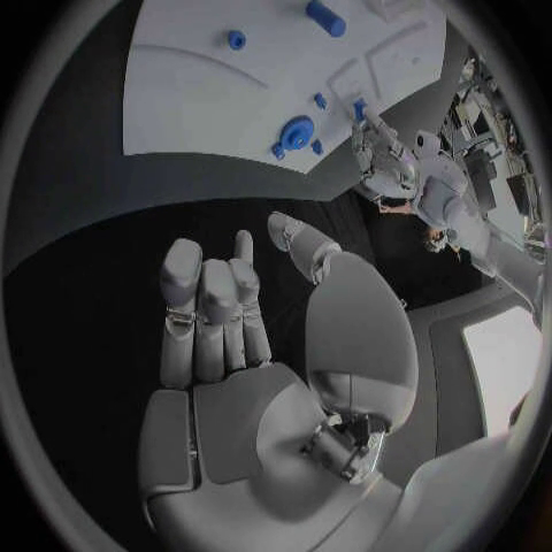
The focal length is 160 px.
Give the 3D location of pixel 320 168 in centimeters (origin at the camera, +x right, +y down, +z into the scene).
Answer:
(14.1, -24.7, 39.6)

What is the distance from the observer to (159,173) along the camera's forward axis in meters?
0.173

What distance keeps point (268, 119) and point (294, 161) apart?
5.84 inches

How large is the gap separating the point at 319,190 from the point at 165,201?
0.533m

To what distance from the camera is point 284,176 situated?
1.208 feet

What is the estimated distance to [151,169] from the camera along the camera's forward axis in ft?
0.518

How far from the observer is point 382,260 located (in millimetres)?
2355

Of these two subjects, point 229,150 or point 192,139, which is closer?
point 192,139

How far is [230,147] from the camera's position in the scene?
203 millimetres

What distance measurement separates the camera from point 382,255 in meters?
2.339

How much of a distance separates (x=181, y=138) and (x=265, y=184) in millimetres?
245

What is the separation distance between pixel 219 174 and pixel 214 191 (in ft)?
0.157

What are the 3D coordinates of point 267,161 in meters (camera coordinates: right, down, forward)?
(-0.008, -0.179, 0.275)

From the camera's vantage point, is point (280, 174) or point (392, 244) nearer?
point (280, 174)

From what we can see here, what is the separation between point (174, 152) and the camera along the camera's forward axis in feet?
0.518

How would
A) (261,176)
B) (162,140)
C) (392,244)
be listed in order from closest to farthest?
(162,140)
(261,176)
(392,244)

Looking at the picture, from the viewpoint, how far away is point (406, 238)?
1980mm

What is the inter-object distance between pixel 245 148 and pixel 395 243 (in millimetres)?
2905

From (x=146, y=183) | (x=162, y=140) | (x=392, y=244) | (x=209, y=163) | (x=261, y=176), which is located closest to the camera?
(x=162, y=140)

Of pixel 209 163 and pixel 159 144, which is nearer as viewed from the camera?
pixel 159 144

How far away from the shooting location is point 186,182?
0.225 m

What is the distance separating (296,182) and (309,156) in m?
0.113

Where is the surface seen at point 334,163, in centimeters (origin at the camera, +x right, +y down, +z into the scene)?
(18.7, -26.6, 39.6)
